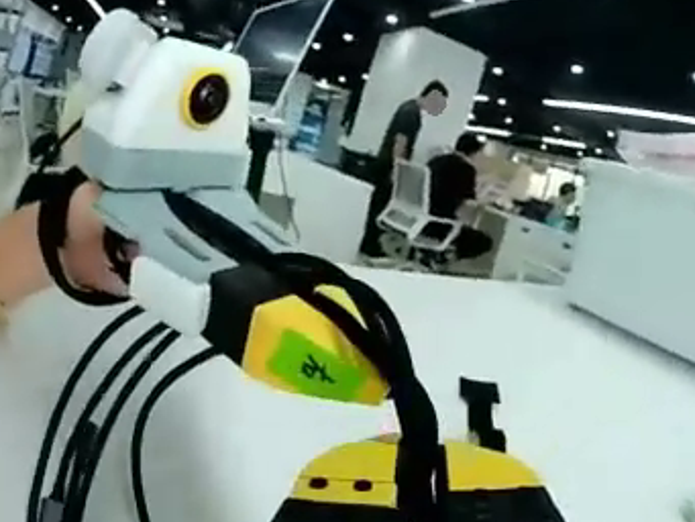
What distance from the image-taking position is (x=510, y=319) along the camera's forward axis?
590 mm

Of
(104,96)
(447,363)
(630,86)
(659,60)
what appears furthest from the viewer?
(630,86)

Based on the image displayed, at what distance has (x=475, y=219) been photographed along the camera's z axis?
10.879 ft

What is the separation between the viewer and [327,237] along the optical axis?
89.53 inches

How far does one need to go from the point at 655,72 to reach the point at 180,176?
504.8cm

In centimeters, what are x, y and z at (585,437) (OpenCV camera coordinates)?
(19.0, 15.2, 29.7)

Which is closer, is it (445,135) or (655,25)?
(655,25)

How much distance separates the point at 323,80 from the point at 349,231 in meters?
3.98

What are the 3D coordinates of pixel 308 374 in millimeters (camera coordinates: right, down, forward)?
(-13, 36, 134)

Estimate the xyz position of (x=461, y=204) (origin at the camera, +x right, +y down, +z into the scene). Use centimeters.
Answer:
(85.1, -42.0, 312.6)

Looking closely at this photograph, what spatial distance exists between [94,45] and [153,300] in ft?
0.39

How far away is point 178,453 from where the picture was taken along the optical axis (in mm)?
210

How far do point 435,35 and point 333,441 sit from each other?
17.835 ft

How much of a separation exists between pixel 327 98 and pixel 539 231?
3.72m

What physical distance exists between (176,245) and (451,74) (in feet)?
17.88

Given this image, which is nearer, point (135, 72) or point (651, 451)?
point (135, 72)

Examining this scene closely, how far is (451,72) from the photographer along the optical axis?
16.069 ft

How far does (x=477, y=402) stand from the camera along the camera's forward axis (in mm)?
329

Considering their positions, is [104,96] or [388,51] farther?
[388,51]

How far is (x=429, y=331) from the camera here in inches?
18.80

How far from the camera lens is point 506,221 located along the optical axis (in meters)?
3.12

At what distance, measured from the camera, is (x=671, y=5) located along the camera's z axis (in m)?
2.29

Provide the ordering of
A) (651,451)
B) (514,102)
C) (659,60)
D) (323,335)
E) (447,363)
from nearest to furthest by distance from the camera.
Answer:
(323,335)
(651,451)
(447,363)
(659,60)
(514,102)
